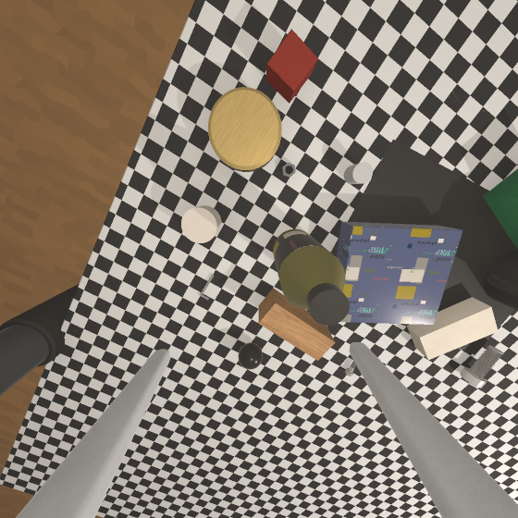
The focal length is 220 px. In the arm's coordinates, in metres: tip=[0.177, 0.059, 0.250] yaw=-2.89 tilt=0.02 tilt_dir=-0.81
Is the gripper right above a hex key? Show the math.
Hex key: at (205, 287)
Spot straight below the gripper: (258, 243)
Offset right in the picture ~ -0.083 m
Offset up in the picture ~ -0.065 m
Picture right, in the arm's axes = (cos(yaw), sin(yaw)) = (cos(-2.89), sin(-2.89)) = (-0.969, -0.249)
Picture up, in the arm's axes = (-sin(yaw), cos(yaw)) = (0.249, -0.969)
Move = offset right * picture right + offset up * picture up = -0.083 * (-0.969, -0.249) + (-0.065) * (0.249, -0.969) = (0.064, 0.084) m
Target = tip + move = (0.177, 0.059) + (0.064, 0.084) = (0.241, 0.143) m
Distance to move = sqrt(0.064**2 + 0.084**2) = 0.106 m
Lined up (within 0.02 m)? 0.106 >= 0.02, so no
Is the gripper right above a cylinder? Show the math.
Cylinder: at (201, 224)
Spot straight below the gripper: (258, 243)
Offset right in the picture ~ -0.071 m
Offset up in the picture ~ 0.036 m
Picture right, in the arm's axes = (cos(yaw), sin(yaw)) = (cos(-2.89), sin(-2.89)) = (-0.969, -0.249)
Picture up, in the arm's axes = (-sin(yaw), cos(yaw)) = (0.249, -0.969)
Move = offset right * picture right + offset up * picture up = -0.071 * (-0.969, -0.249) + 0.036 * (0.249, -0.969) = (0.078, -0.017) m
Target = tip + move = (0.177, 0.059) + (0.078, -0.017) = (0.255, 0.042) m
Distance to move = sqrt(0.078**2 + (-0.017)**2) = 0.080 m
Lined up (within 0.02 m)? 0.080 >= 0.02, so no
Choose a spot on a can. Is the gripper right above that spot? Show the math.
Can: at (244, 129)
Spot straight below the gripper: (258, 243)
Offset right in the picture ~ -0.012 m
Offset up in the picture ~ 0.142 m
Picture right, in the arm's axes = (cos(yaw), sin(yaw)) = (cos(-2.89), sin(-2.89)) = (-0.969, -0.249)
Picture up, in the arm's axes = (-sin(yaw), cos(yaw)) = (0.249, -0.969)
Move = offset right * picture right + offset up * picture up = -0.012 * (-0.969, -0.249) + 0.142 * (0.249, -0.969) = (0.047, -0.135) m
Target = tip + move = (0.177, 0.059) + (0.047, -0.135) = (0.224, -0.076) m
Distance to move = sqrt(0.047**2 + (-0.135)**2) = 0.143 m
Lined up (within 0.02 m)? 0.143 >= 0.02, so no
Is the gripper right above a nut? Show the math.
Nut: at (293, 169)
Spot straight below the gripper: (258, 243)
Offset right in the picture ~ 0.048 m
Offset up in the picture ~ 0.100 m
Picture right, in the arm's axes = (cos(yaw), sin(yaw)) = (cos(-2.89), sin(-2.89)) = (-0.969, -0.249)
Picture up, in the arm's axes = (-sin(yaw), cos(yaw)) = (0.249, -0.969)
Move = offset right * picture right + offset up * picture up = 0.048 * (-0.969, -0.249) + 0.100 * (0.249, -0.969) = (-0.022, -0.109) m
Target = tip + move = (0.177, 0.059) + (-0.022, -0.109) = (0.155, -0.050) m
Distance to move = sqrt((-0.022)**2 + (-0.109)**2) = 0.111 m
Lined up (within 0.02 m)? 0.111 >= 0.02, so no
